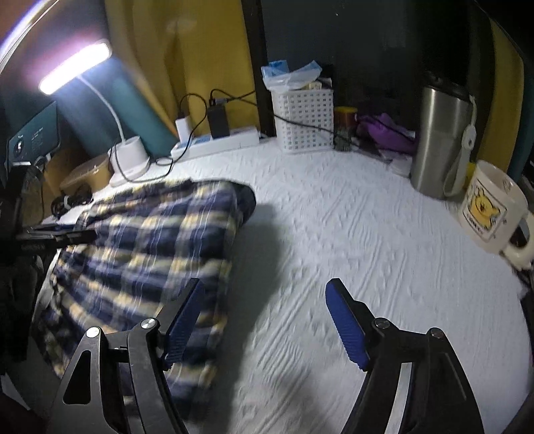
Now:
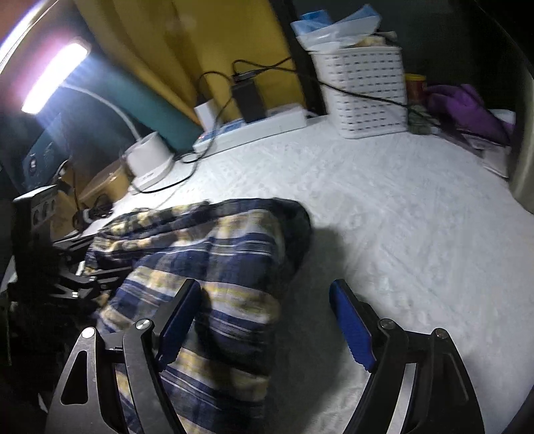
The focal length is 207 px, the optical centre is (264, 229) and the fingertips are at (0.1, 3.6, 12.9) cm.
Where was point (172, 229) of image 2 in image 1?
[159, 194]
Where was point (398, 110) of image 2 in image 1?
[326, 134]
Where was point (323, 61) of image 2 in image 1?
[276, 98]
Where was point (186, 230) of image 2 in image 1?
[171, 194]
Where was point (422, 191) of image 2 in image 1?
[333, 184]
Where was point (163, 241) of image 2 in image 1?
[148, 204]
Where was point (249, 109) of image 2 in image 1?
[217, 127]
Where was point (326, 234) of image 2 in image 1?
[265, 207]
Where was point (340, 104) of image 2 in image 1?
[284, 129]
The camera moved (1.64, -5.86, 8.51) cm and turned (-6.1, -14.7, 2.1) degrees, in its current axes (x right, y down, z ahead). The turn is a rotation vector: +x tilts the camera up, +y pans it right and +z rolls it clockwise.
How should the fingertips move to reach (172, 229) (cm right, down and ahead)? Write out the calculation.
Match in image 1: (159, 194)
Lens distortion: too large to triangulate
Depth ≈ 14.6 cm
Right of the camera ≈ -7.0 cm
Down from the camera ≈ 0.0 cm
From the fingertips = (right, down, depth) - fingertips = (-7.0, 0.0, 14.6) - (0.1, 3.6, 12.9) = (-7.1, -3.6, 1.7) cm
Between the fingers? no
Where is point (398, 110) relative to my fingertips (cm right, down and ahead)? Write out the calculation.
Match in image 1: (326, 134)
Lens distortion: too large to triangulate
Depth ≈ 17.8 cm
Right of the camera ≈ 16.1 cm
Down from the camera ≈ -14.3 cm
From the fingertips = (right, down, depth) - fingertips = (16.1, -14.3, 17.8) - (0.1, 3.6, 12.9) = (16.0, -17.9, 4.9) cm
Between the fingers? no
